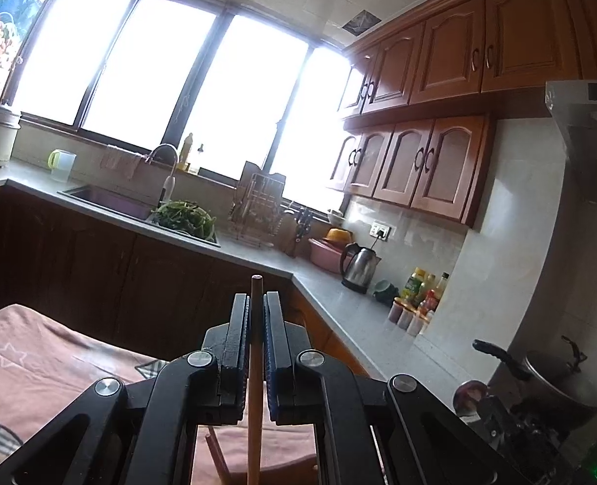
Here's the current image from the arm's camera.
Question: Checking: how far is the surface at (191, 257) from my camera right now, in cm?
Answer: The surface at (191, 257) sits about 121.9 cm away.

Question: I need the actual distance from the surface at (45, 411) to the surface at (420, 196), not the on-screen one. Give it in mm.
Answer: Looks like 1302 mm.

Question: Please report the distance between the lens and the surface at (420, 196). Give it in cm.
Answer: The depth is 116.1 cm.

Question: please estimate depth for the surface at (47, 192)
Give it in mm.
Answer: Depth: 950 mm.

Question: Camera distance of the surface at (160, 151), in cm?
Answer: Approximately 154.2 cm.

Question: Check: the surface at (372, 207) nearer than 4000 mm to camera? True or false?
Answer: True

